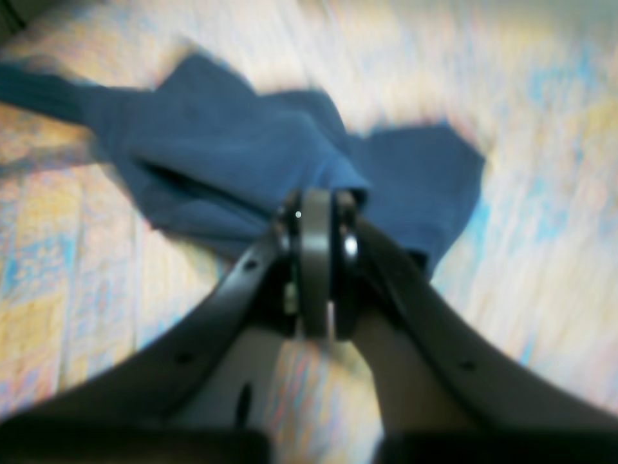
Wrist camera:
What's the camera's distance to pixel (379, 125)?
46.7 centimeters

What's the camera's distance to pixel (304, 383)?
31.5 centimeters

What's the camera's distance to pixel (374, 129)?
46.1 centimeters

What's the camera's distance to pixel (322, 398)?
30.5 centimeters

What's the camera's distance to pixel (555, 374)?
27.5 centimeters

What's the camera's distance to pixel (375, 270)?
8.2 centimeters

